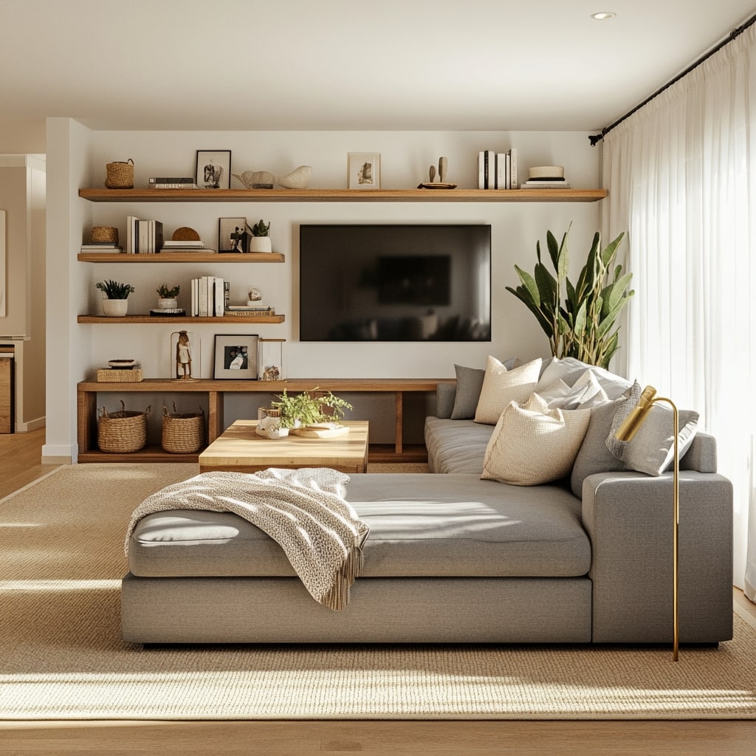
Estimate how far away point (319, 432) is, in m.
4.645
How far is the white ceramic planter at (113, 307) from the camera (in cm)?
647.7
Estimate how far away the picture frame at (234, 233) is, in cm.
669.1
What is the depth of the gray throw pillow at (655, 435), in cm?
293.0
